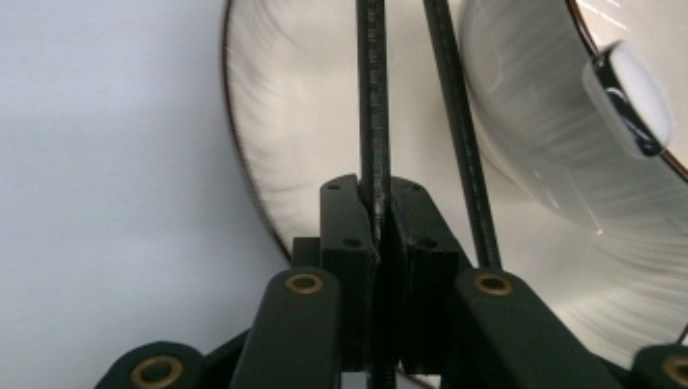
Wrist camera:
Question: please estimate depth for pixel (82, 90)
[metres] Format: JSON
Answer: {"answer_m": 0.124}

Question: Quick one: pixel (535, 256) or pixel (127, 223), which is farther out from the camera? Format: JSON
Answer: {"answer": "pixel (535, 256)"}

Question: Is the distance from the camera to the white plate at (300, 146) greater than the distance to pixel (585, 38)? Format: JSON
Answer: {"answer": true}

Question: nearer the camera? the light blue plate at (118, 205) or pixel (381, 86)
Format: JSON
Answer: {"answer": null}

